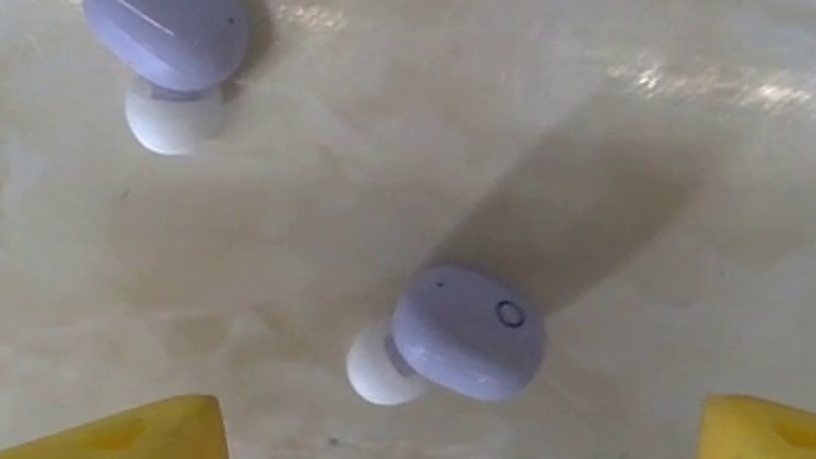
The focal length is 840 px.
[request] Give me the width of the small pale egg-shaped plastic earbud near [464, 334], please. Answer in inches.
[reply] about 0.6 inches
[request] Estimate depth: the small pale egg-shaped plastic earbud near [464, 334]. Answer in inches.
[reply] about 4.5 inches
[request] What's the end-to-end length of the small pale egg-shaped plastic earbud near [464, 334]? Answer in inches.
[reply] about 1.1 inches
